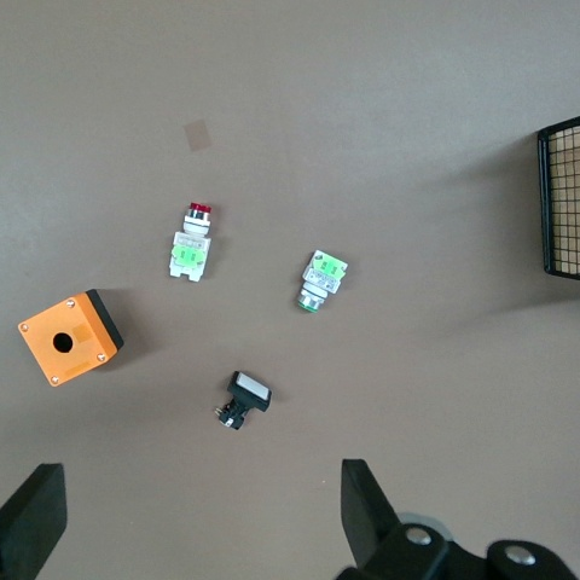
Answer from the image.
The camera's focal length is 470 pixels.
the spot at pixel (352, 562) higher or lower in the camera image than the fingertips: lower
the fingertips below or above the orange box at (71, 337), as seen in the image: below
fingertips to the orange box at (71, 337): 36.3 centimetres
